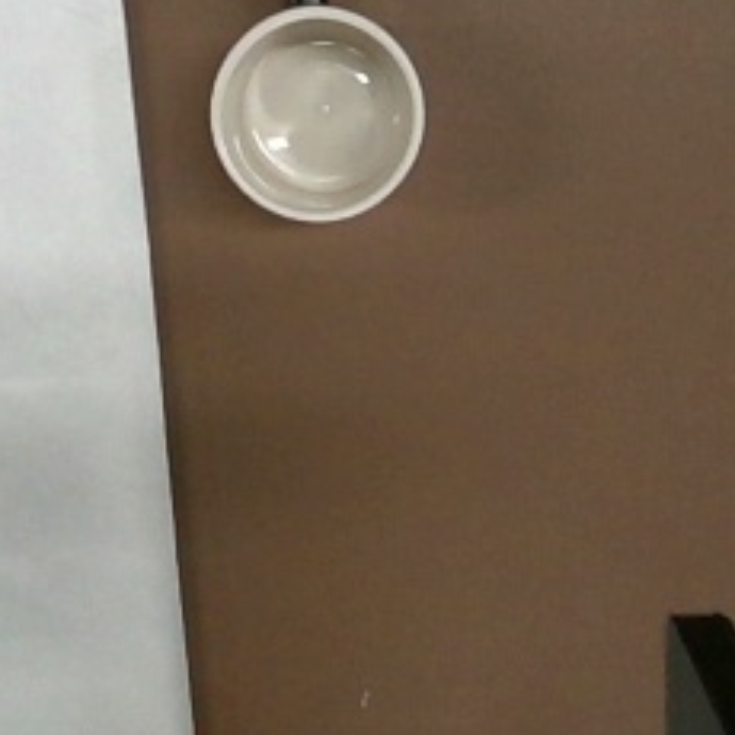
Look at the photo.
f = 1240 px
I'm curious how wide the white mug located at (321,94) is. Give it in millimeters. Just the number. 102
